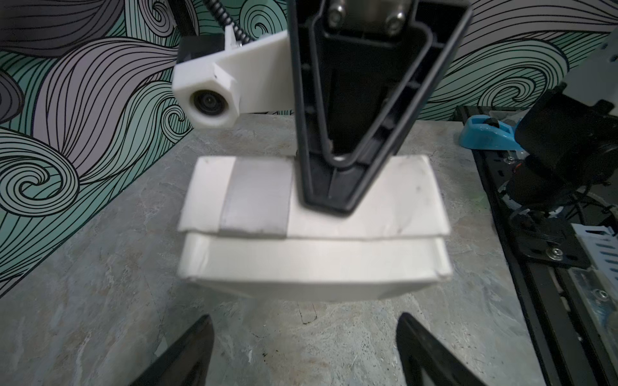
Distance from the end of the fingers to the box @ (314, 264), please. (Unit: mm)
roughly 48 mm
